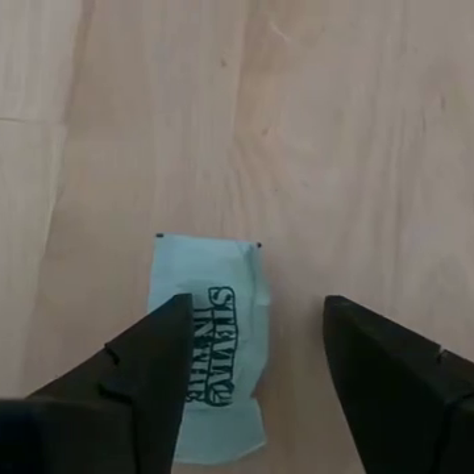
How far apart sideways are the gripper tips and the pale green Stevia packet at (215,316), and in what direction (cm)? Answer in JSON. Count right as positive.
Answer:
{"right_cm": -1.0}
